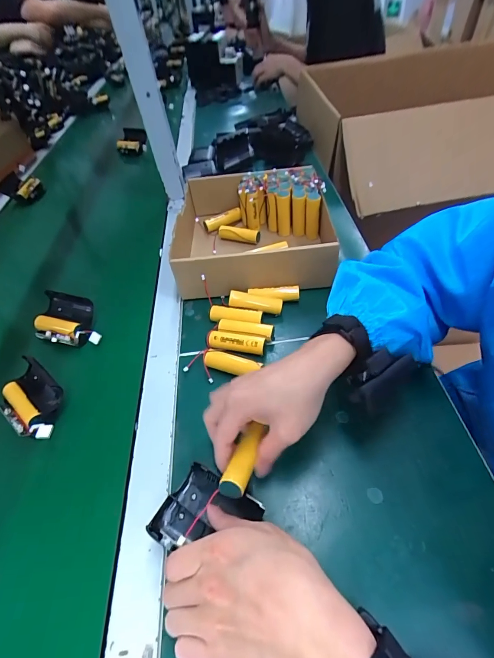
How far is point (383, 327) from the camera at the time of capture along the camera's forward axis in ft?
1.006

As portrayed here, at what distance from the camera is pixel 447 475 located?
0.999 ft

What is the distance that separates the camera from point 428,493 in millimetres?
298

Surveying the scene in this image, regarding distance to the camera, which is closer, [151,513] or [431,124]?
[151,513]

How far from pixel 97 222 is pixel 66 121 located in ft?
1.504

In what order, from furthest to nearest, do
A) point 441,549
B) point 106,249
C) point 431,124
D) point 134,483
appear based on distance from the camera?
point 106,249, point 431,124, point 134,483, point 441,549

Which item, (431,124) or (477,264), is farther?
(431,124)

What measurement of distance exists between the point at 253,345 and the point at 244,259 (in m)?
0.117

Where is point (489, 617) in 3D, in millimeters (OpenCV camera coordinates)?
(178, 211, 241)

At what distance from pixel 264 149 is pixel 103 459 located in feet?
2.655

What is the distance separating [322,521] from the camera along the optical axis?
0.951 feet

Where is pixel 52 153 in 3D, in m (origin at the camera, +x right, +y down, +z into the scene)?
(-0.662, -0.599, 1.117)

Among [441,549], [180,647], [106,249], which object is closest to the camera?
[180,647]

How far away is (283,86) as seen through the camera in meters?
1.048

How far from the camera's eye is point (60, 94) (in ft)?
4.249

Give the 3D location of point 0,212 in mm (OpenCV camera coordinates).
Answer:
(-575, -271, 767)

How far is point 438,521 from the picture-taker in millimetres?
284

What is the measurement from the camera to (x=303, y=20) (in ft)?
4.113

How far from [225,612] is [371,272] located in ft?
1.004

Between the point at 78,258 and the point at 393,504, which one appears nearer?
the point at 393,504

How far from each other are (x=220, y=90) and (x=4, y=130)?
659 millimetres

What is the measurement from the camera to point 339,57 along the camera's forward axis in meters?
0.849

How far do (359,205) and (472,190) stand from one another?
8.00 inches
